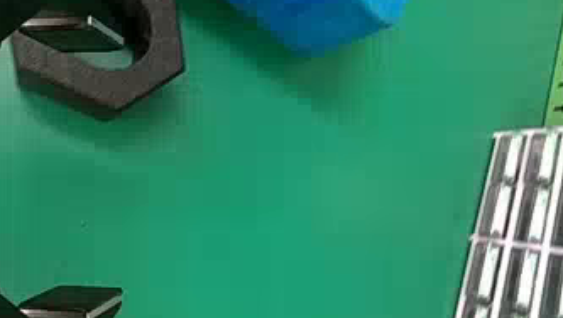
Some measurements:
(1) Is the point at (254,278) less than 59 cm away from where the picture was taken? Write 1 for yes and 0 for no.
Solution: 1
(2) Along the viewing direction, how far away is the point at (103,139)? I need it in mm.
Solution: 244
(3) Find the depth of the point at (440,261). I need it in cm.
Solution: 45.5
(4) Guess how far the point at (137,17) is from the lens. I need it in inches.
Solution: 8.9
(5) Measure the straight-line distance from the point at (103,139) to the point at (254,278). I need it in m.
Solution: 0.159
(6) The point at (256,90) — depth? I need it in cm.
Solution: 31.1
